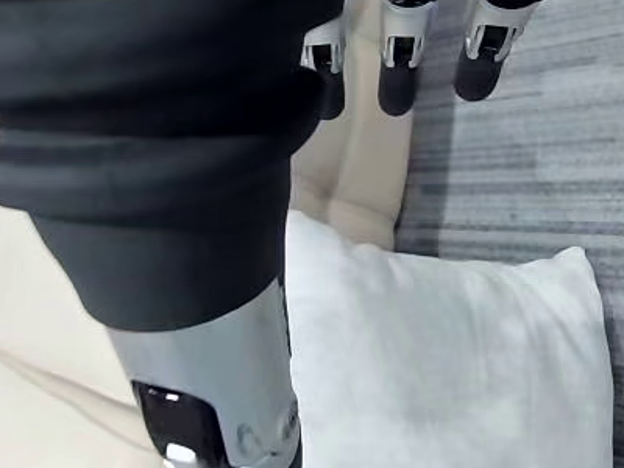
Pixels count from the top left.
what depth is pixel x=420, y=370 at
It's 16.0 inches away.
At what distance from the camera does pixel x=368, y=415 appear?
Roughly 14.5 inches from the viewpoint.
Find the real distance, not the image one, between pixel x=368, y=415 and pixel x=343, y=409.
Estimated: 0.9 inches.
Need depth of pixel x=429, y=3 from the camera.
That's 5.9 inches.
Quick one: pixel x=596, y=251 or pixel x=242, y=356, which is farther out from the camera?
Pixel x=596, y=251 sits farther back.
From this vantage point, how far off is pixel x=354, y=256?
Somewhere near 16.7 inches.
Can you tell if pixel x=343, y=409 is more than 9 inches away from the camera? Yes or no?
Yes
